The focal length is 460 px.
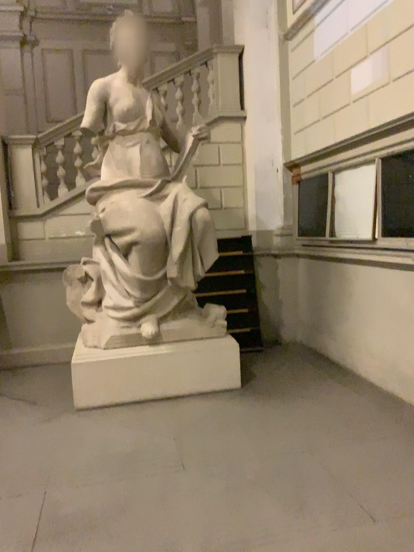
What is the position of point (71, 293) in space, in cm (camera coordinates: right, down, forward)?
(-143, 25, 488)

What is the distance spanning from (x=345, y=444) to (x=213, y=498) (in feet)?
3.76

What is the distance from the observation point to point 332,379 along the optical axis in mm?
4789

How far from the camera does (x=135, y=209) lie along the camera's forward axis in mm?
4105

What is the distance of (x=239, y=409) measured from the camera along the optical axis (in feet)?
13.4

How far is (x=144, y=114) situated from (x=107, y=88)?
427 millimetres

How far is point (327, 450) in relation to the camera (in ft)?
10.7

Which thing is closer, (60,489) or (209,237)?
(60,489)

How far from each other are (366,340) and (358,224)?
117 cm

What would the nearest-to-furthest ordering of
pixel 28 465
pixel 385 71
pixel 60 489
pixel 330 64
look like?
1. pixel 60 489
2. pixel 28 465
3. pixel 385 71
4. pixel 330 64

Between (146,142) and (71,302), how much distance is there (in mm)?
1844

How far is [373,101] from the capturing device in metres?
4.13

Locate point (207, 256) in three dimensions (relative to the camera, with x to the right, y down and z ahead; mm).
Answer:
(8, -122, 4219)

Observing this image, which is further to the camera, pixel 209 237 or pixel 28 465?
pixel 209 237

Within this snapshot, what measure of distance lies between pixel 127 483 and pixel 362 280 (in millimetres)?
2914

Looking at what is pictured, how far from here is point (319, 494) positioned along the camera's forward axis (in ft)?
9.00

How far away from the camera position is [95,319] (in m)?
4.55

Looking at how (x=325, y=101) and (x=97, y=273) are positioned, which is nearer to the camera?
(x=97, y=273)

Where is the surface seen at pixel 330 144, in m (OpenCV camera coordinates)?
(1.32, -1.34, 4.89)

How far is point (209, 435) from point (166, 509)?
3.21 feet

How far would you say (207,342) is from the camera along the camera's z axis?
446 cm

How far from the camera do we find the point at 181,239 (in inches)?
161

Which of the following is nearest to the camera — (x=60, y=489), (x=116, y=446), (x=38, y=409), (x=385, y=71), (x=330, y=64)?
(x=60, y=489)
